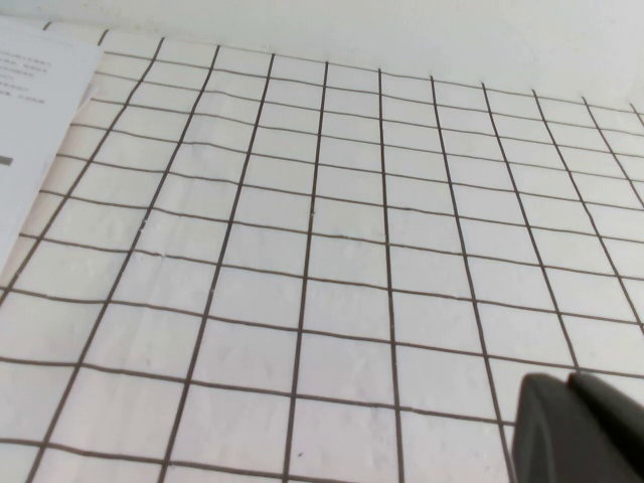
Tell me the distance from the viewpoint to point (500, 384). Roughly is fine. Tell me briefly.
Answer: I'd say 31 cm.
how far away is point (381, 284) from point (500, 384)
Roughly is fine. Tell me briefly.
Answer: Around 8 cm, point to point.
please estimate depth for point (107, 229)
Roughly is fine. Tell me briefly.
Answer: It's roughly 35 cm from the lens.
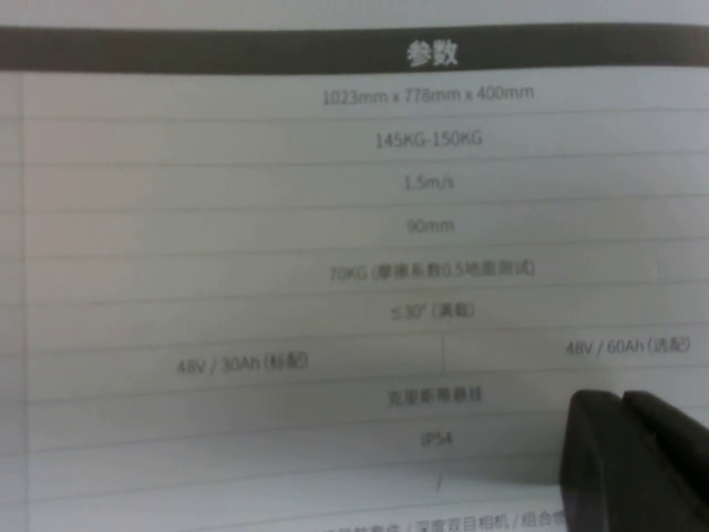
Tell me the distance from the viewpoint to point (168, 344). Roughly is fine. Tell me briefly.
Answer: I'd say 11 cm.
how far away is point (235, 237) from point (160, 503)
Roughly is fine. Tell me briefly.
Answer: Around 5 cm, point to point.
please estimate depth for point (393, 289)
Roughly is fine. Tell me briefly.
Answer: It's roughly 12 cm from the lens.
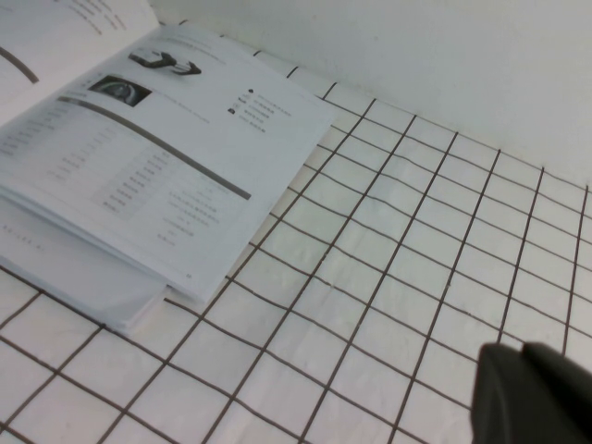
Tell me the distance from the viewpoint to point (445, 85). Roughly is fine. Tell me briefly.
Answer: I'd say 60 cm.
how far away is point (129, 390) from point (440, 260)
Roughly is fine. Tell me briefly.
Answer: Around 27 cm, point to point.
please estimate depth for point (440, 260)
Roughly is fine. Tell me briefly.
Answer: It's roughly 48 cm from the lens.
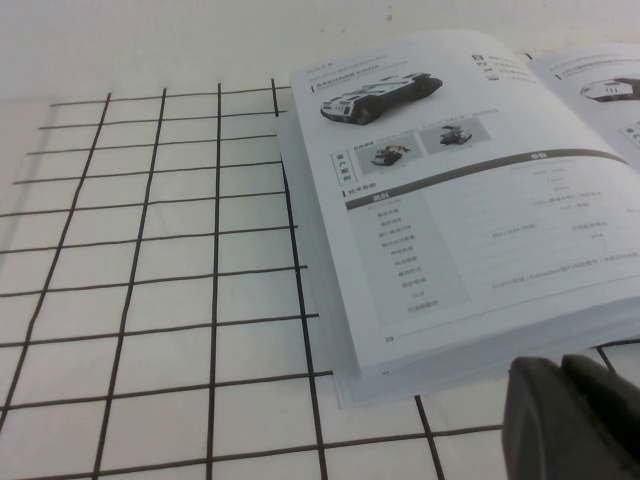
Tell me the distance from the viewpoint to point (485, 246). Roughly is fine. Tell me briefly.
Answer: I'd say 31 cm.
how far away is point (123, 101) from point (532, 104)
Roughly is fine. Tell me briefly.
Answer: Around 36 cm, point to point.
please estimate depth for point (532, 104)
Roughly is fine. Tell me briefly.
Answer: It's roughly 41 cm from the lens.
